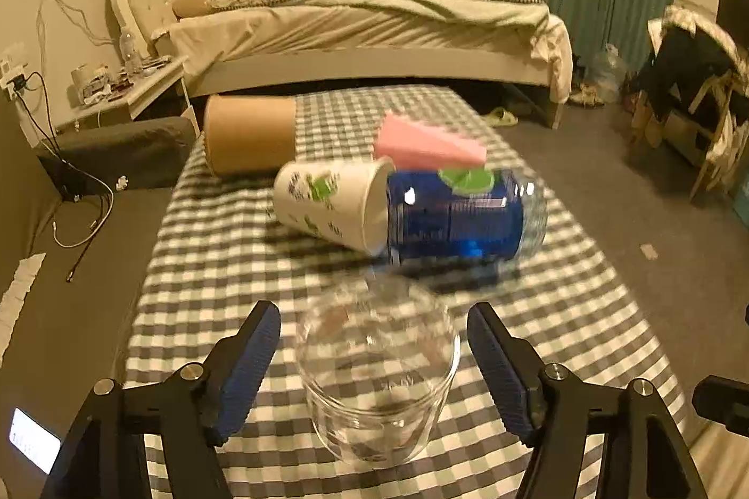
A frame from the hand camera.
Input: Which way, left or right in the camera view, would the blue-labelled bottle near <459, 214> need to slide to close the horizontal gap with the white paper cup?
Output: Left.
Input: Which side should I shove the brown cardboard tube from, left or right, so it slides out of the frame across the more distant side edge?
Output: Left.
Input: Counting objects from the left edge of the photo, would the blue-labelled bottle near <459, 214> be counted before the brown cardboard tube?
Output: No.
